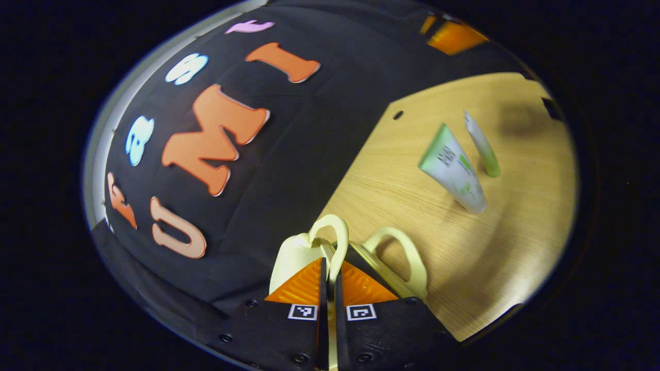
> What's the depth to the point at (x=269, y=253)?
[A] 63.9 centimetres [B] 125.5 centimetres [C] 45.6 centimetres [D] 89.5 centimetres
A
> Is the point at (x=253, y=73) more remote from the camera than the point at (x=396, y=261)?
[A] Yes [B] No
A
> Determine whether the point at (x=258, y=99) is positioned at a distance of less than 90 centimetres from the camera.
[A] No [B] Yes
B
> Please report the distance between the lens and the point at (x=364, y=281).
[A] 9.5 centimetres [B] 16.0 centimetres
A
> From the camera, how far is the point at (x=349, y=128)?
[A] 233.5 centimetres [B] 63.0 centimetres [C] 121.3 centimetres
B
